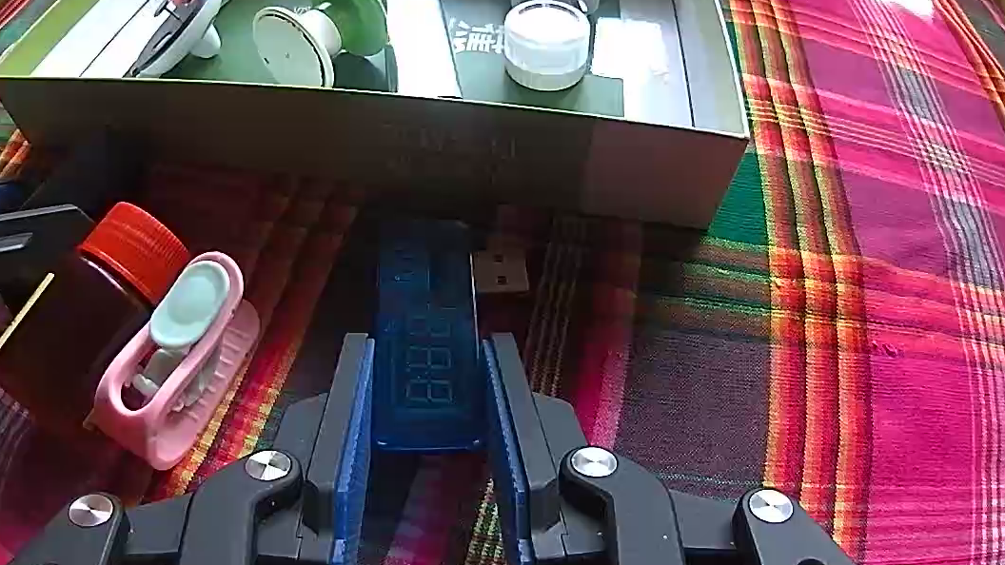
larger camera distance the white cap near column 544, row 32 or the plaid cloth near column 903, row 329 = white cap
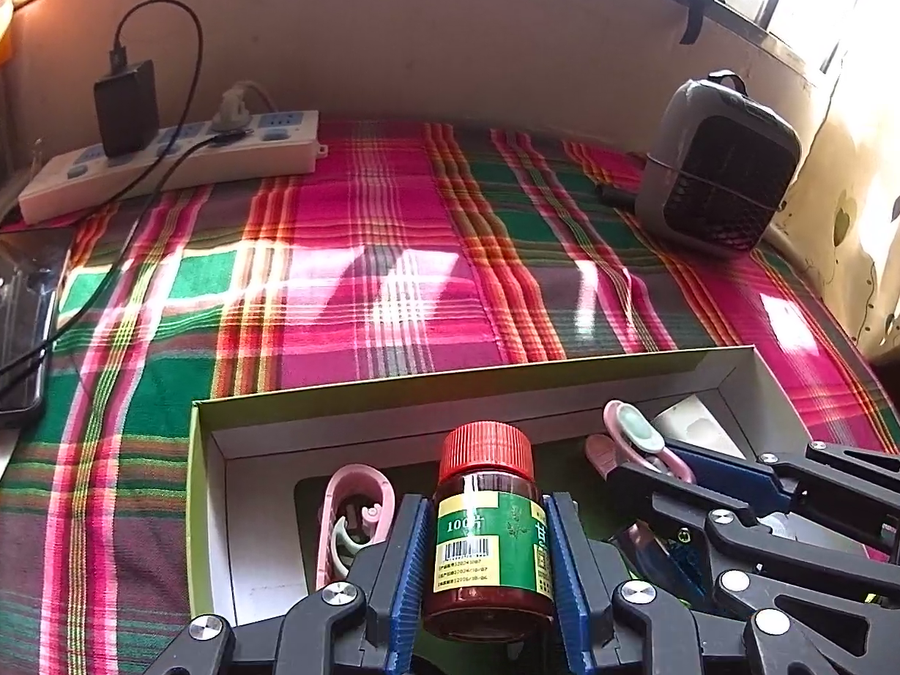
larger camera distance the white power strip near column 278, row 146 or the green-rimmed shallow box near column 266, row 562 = white power strip
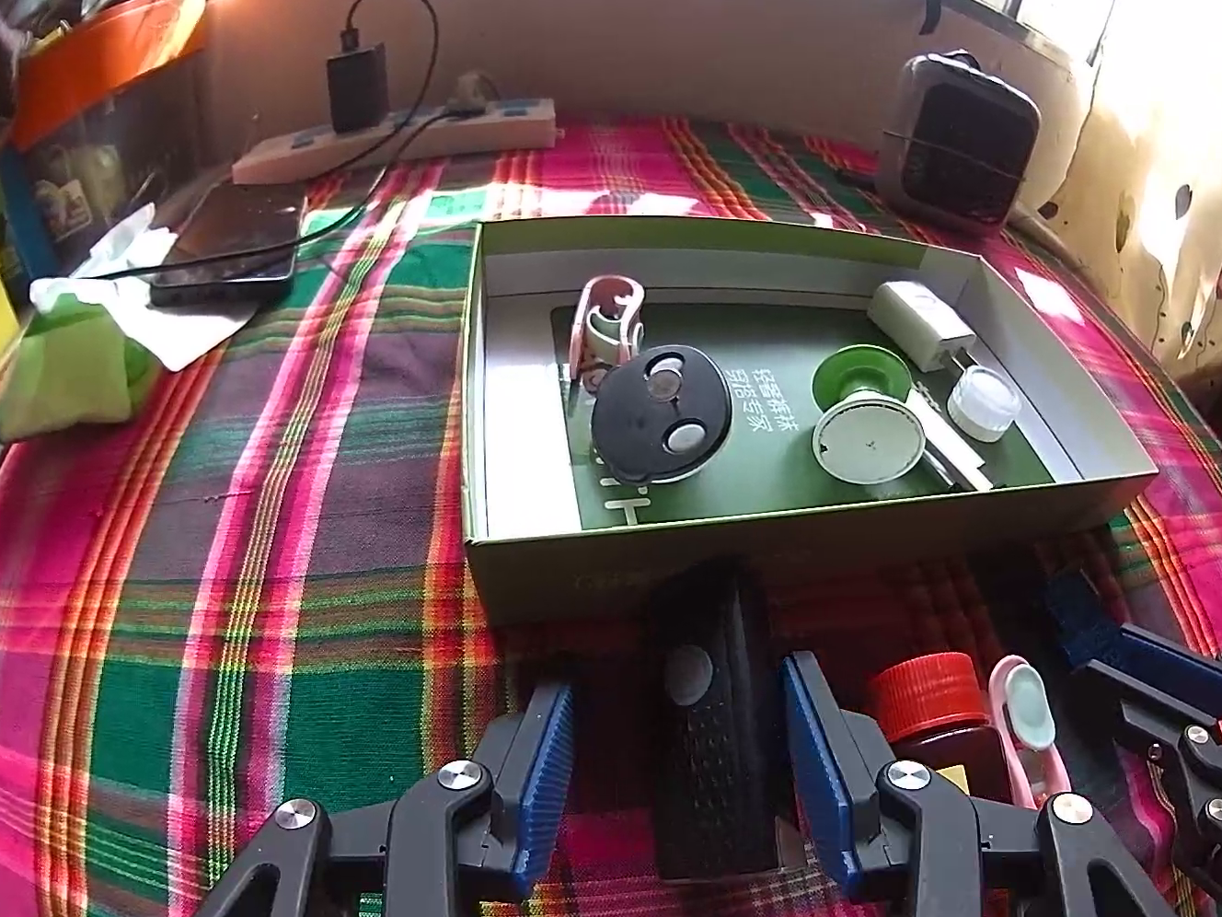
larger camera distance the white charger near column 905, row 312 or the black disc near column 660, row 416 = white charger
